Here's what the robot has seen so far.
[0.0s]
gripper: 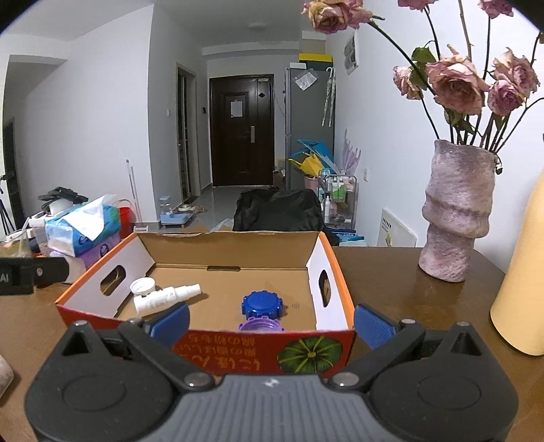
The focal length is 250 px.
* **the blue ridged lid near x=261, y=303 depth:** 1.0ft.
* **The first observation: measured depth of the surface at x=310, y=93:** 8.0ft.
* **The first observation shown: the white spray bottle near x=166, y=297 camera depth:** 1.0ft.
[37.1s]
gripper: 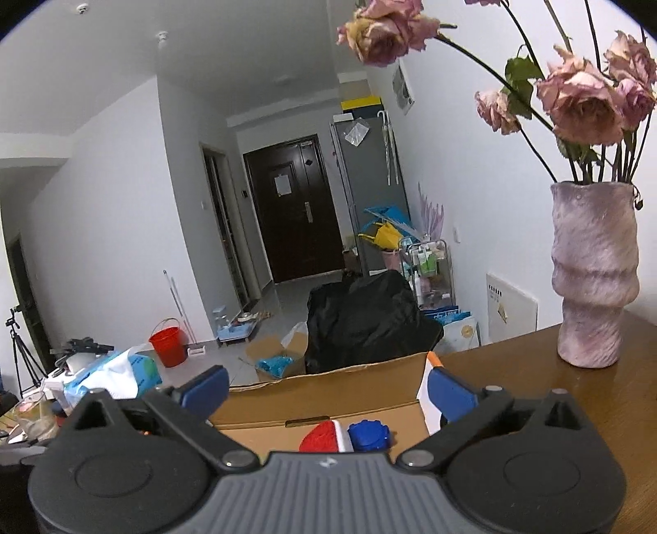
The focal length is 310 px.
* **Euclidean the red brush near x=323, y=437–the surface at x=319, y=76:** 13.5ft.
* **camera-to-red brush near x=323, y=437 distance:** 0.9ft.
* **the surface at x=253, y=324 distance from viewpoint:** 9.4ft.
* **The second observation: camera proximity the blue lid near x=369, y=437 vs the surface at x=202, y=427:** The surface at x=202, y=427.
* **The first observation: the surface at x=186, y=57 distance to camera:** 9.2ft.
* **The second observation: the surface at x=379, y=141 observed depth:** 8.3ft.
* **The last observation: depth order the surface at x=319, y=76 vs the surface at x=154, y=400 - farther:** The surface at x=319, y=76.
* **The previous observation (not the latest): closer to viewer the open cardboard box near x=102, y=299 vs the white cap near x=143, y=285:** The open cardboard box.
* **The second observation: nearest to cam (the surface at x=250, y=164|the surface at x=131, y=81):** The surface at x=131, y=81.
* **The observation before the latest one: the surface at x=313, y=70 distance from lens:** 7.6ft.
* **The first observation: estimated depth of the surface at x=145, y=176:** 7.9ft.
